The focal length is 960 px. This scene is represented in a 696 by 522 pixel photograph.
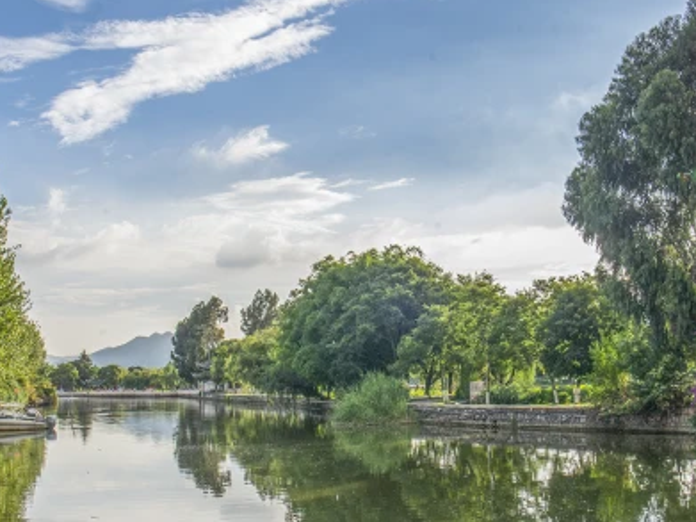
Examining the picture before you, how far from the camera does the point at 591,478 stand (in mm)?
21178

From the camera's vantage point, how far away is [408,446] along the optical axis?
34616 mm

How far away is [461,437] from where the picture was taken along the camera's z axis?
1566 inches

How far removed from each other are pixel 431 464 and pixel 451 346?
24.7 meters

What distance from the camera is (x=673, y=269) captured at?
32.3 m

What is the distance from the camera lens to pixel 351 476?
2307 cm

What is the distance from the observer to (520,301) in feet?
162

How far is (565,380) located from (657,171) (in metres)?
23.6

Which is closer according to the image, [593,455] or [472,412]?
[593,455]

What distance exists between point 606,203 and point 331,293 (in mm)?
33419

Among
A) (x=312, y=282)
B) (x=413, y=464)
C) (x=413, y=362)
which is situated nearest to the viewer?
(x=413, y=464)

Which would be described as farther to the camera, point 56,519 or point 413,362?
point 413,362

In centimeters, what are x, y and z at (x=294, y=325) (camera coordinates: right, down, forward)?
(-387, 472, 7071)

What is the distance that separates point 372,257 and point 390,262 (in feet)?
8.27

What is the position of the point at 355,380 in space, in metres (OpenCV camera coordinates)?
(0.49, 7.39, 59.35)

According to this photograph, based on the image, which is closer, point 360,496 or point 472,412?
point 360,496

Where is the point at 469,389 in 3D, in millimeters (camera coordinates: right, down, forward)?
(6976, 7341, 54544)

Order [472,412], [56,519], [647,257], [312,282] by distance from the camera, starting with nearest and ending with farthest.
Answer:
[56,519] → [647,257] → [472,412] → [312,282]

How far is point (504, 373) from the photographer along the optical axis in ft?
166

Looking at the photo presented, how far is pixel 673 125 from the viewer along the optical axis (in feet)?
103

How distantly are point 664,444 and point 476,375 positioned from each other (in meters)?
25.8

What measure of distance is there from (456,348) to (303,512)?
114 feet

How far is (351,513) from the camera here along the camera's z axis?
16.4m
